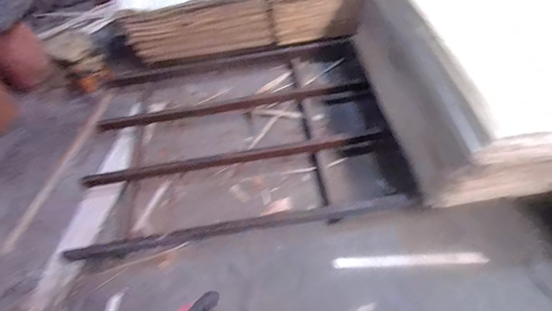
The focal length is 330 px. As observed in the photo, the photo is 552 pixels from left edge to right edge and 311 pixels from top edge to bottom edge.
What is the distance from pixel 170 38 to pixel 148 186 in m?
0.949

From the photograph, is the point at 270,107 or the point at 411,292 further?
the point at 270,107

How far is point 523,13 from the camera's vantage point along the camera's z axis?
67.25 inches

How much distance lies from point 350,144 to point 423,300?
0.774 meters

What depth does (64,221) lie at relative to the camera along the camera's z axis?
1.514 metres

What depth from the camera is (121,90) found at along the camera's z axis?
6.400 ft

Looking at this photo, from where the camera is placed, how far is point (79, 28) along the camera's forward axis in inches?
92.89

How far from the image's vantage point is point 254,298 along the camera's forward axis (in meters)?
1.314

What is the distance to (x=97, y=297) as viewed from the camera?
1341mm

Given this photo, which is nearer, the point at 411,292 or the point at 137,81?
the point at 411,292

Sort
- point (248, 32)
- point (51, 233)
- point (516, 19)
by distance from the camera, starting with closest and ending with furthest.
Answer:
point (51, 233), point (516, 19), point (248, 32)

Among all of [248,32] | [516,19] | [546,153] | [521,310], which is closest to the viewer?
[546,153]

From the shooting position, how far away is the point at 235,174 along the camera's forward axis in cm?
164.3

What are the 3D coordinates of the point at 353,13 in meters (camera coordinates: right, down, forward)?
(0.472, -0.862, 1.994)

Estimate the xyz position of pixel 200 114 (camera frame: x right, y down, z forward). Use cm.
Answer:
(-42.7, -23.3, 185.1)

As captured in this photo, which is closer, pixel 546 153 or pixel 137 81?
pixel 546 153

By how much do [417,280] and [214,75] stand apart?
1.618 m

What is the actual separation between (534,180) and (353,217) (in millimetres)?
703

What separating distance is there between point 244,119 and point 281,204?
55.0cm

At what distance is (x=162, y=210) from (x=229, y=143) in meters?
0.458

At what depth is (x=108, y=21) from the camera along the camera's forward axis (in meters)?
2.393

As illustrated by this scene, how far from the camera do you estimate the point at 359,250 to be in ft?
4.519

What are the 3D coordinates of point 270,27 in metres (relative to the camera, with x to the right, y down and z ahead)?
(-0.037, -0.808, 2.071)
